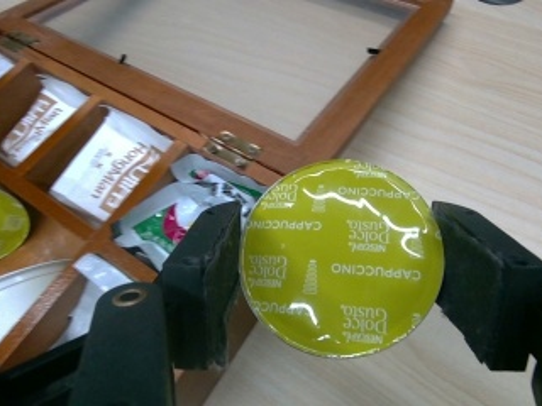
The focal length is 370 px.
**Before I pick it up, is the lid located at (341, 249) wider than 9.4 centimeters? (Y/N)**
N

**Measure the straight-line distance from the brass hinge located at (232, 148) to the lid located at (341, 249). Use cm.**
10.6 centimeters

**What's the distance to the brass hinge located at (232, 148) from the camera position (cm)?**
17.3 centimeters

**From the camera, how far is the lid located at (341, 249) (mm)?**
81 millimeters

